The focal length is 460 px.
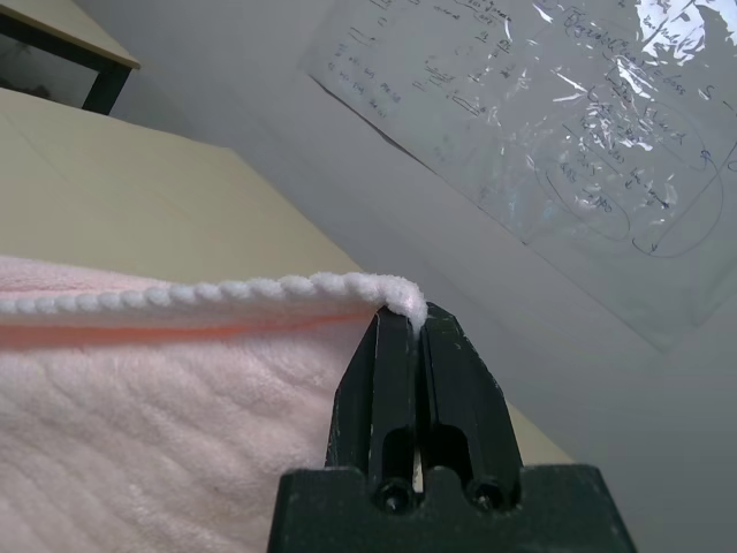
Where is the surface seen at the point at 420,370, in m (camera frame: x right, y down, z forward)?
(0.012, 0.020, 0.096)

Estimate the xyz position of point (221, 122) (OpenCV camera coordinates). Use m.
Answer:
(-0.491, -0.538, 1.565)

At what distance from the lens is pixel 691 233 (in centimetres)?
113.8

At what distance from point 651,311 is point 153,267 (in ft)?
3.932

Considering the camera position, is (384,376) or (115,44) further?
(115,44)

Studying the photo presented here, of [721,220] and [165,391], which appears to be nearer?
[165,391]

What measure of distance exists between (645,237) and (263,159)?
45.94 inches

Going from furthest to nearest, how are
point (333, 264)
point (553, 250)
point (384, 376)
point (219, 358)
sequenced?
point (553, 250)
point (333, 264)
point (219, 358)
point (384, 376)

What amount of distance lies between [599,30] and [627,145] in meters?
0.311

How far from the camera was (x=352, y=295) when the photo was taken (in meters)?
0.118

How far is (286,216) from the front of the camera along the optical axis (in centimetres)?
107.4

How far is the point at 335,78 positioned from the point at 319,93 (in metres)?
0.069

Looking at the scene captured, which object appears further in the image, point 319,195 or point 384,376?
point 319,195

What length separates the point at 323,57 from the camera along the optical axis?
1429mm

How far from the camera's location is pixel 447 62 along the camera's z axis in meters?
1.303

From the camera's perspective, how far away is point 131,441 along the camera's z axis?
0.460 feet

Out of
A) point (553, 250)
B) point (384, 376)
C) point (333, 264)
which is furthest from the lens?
point (553, 250)

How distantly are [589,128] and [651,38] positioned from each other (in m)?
0.254

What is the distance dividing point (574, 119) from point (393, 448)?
1.340 meters

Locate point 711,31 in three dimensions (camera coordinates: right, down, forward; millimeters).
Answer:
(848, -600, 1092)

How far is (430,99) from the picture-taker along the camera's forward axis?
1.329m

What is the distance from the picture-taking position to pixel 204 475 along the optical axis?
13.0cm

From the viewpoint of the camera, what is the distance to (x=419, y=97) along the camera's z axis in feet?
4.388
